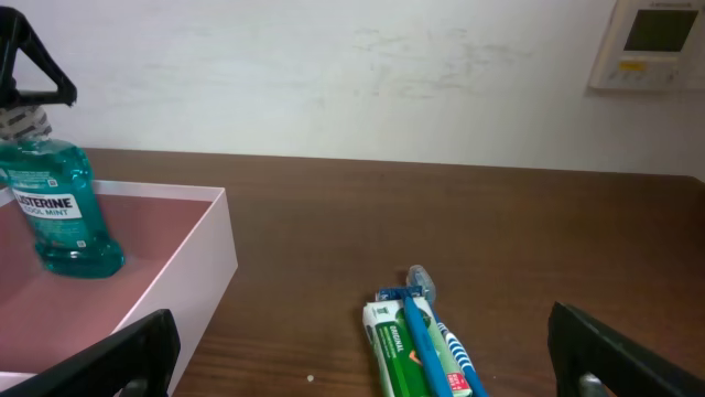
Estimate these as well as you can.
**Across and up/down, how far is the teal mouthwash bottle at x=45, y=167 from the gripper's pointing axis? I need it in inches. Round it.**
left 10 inches, down 1 inch

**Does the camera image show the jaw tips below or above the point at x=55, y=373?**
above

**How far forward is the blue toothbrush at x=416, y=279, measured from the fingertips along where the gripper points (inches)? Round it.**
approx. 8 inches

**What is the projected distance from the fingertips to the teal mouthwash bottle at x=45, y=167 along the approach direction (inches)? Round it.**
approx. 8 inches

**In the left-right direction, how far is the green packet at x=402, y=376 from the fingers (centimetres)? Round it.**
right 4 centimetres

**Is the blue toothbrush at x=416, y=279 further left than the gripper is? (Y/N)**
N

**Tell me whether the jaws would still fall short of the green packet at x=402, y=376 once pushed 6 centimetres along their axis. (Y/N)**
Y

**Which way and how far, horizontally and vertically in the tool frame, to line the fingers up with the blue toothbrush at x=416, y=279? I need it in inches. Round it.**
right 2 inches, down 5 inches

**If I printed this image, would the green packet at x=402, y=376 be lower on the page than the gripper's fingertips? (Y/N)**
Y

